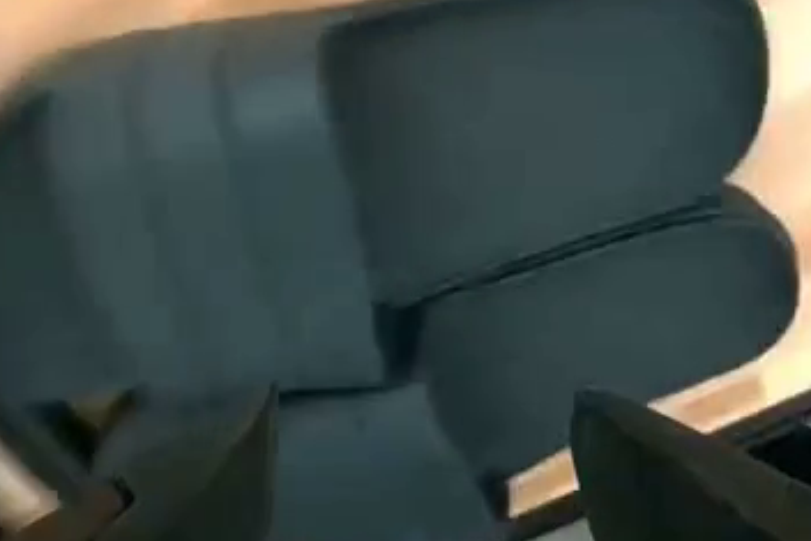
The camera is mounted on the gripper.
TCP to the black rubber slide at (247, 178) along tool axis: 9.3 centimeters
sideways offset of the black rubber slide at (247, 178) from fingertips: left by 3.9 centimeters
